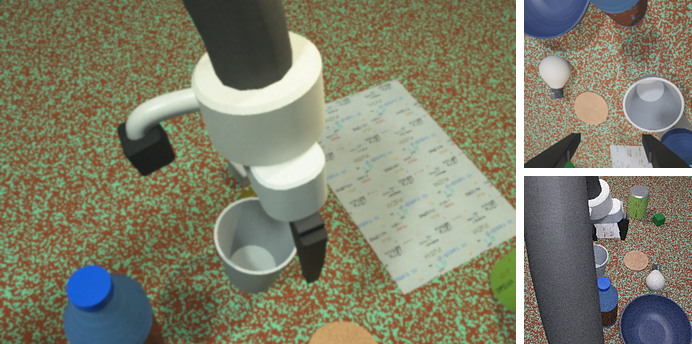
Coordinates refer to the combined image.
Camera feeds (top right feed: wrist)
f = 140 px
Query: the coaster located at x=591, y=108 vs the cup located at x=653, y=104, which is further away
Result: the coaster
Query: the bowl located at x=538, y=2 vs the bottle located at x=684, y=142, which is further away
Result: the bowl
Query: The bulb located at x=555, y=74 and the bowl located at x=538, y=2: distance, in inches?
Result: 5.8 in
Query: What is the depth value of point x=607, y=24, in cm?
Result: 27.1 cm
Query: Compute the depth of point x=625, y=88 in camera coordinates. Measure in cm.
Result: 29.5 cm
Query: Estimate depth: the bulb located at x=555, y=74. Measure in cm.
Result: 26.6 cm
